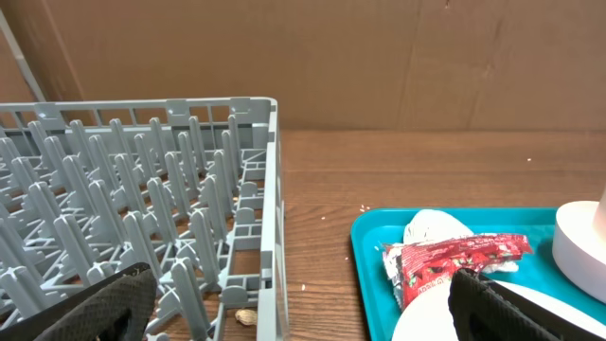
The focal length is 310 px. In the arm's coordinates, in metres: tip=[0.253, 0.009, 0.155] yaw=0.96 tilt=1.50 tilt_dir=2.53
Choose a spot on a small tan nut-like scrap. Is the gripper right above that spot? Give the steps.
Small tan nut-like scrap: at (244, 314)
Where the gripper would land: below the picture
Offset right in the picture ≈ -0.045 m
Offset up in the picture ≈ 0.093 m
Picture right, in the arm's axes = (cos(yaw), sin(yaw)) = (cos(0.96), sin(0.96)) = (0.574, 0.819)
Picture up, in the arm's axes = (-sin(yaw), cos(yaw)) = (-0.819, 0.574)
Move = offset right × picture right + offset up × picture up = -0.045 × (0.574, 0.819) + 0.093 × (-0.819, 0.574) = (-0.102, 0.017) m
Target = tip + move = (0.253, 0.009) + (-0.102, 0.017) = (0.151, 0.026) m
Distance to move = √((-0.102)² + 0.017²) = 0.103 m
Lined up (within 0.02 m)? 0.103 ≥ 0.02, so no
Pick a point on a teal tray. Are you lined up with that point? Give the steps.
Teal tray: at (377, 228)
Where the gripper would land: below the picture
Offset right in the picture ≈ 0.089 m
Offset up in the picture ≈ 0.213 m
Picture right, in the arm's axes = (cos(yaw), sin(yaw)) = (cos(0.96), sin(0.96)) = (0.574, 0.819)
Picture up, in the arm's axes = (-sin(yaw), cos(yaw)) = (-0.819, 0.574)
Move = offset right × picture right + offset up × picture up = 0.089 × (0.574, 0.819) + 0.213 × (-0.819, 0.574) = (-0.123, 0.195) m
Target = tip + move = (0.253, 0.009) + (-0.123, 0.195) = (0.130, 0.204) m
Distance to move = √((-0.123)² + 0.195²) = 0.231 m
Lined up (within 0.02 m)? 0.231 ≥ 0.02, so no
